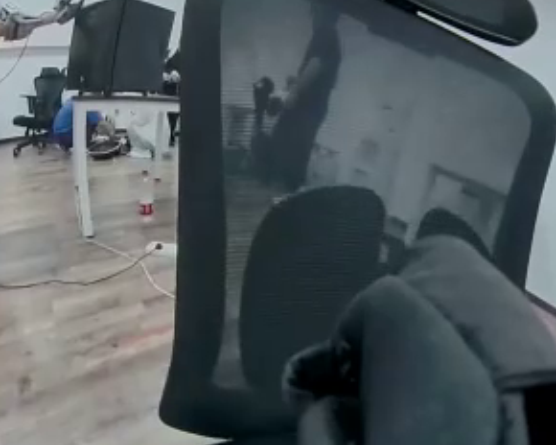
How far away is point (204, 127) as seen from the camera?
28.6 cm

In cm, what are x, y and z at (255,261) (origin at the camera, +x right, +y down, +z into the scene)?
(-2.1, 3.6, 27.7)

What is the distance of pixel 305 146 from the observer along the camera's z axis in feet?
0.96

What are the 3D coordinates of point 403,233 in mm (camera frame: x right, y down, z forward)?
(134, 7, 297)

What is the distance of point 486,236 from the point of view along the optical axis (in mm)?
312

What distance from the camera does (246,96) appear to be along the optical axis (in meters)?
0.29

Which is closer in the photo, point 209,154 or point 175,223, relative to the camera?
point 209,154

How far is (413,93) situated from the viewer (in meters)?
0.32

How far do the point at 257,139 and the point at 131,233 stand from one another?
5.688 feet

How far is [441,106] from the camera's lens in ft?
1.05

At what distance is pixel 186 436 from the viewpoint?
26.31 inches

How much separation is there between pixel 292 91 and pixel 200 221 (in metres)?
0.15

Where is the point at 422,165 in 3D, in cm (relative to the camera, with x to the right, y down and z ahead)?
(15.6, -7.1, 30.5)

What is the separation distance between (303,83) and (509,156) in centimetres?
28.3

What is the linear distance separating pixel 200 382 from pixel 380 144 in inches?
12.25

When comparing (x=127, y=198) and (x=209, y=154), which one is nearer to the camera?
(x=209, y=154)

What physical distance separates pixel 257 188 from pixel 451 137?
0.773 feet

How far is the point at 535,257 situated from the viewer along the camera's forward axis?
1.71 m

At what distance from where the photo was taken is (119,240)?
168.4 cm

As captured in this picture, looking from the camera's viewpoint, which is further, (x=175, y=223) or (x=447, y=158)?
(x=175, y=223)

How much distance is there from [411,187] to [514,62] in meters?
2.72
